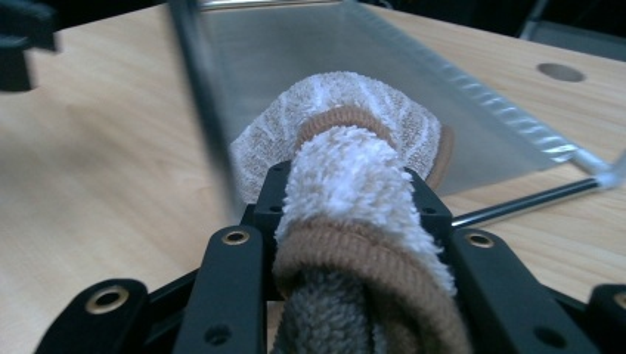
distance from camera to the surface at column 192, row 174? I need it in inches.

8.8

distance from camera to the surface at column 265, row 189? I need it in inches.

3.7

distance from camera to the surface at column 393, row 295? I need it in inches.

2.4

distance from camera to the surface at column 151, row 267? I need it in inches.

6.7

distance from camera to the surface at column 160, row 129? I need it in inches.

10.3

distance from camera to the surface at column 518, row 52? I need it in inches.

16.3

